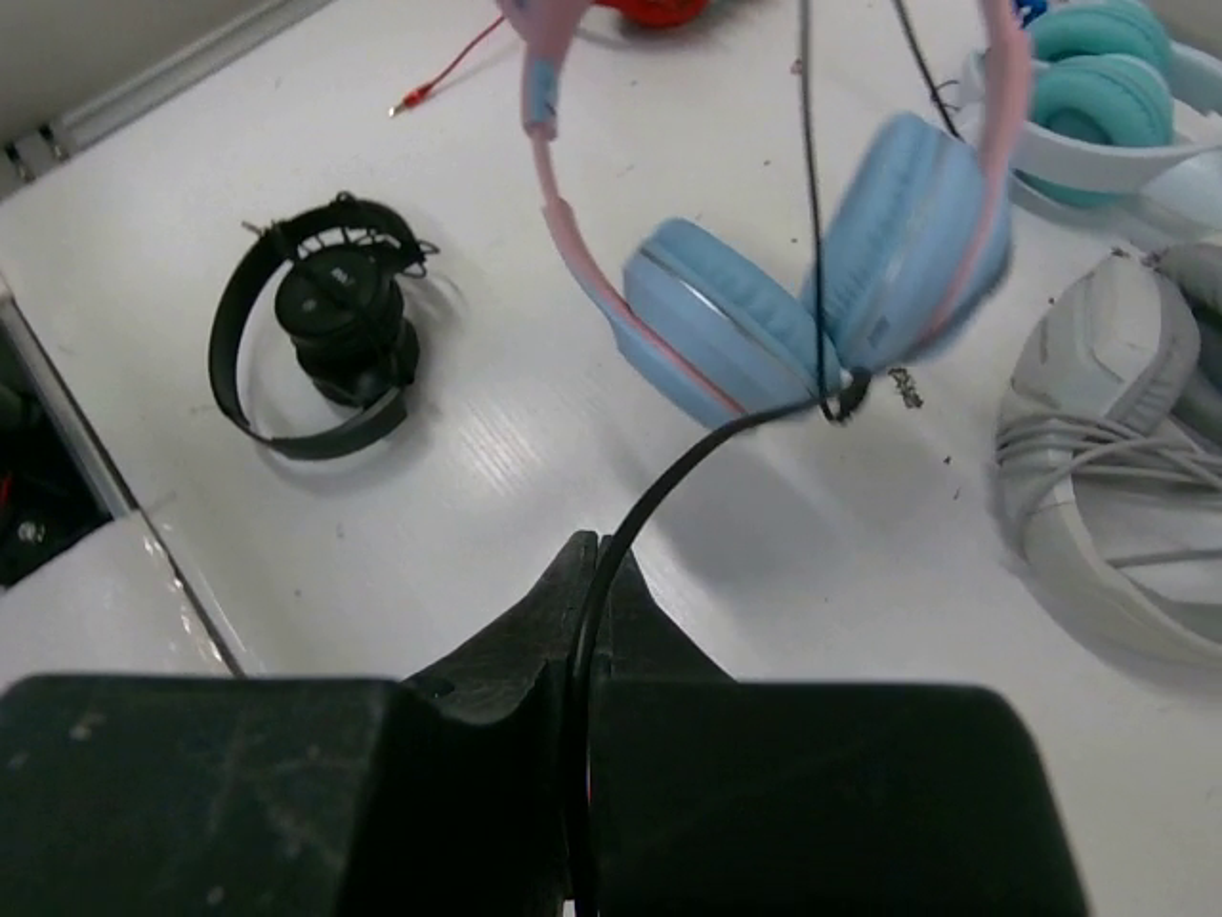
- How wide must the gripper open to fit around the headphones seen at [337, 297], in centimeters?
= 12.1
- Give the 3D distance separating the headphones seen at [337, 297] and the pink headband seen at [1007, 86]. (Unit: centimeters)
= 33.3
